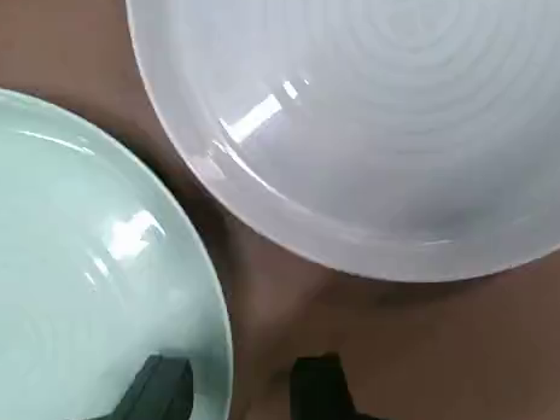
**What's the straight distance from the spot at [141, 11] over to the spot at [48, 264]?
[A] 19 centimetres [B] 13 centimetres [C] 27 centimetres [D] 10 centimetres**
D

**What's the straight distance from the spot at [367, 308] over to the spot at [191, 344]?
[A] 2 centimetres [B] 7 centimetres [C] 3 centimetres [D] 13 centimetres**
B

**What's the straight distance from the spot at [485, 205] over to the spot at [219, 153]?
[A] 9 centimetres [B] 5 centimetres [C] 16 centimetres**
A

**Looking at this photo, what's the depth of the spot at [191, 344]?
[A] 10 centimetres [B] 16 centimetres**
B

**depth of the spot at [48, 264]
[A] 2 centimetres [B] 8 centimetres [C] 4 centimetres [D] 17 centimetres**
D

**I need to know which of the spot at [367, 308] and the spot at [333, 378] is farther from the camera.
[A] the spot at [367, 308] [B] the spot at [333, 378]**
A

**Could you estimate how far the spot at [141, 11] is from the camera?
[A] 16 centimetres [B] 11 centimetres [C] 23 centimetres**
A

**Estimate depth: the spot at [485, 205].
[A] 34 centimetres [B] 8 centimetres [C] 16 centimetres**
C

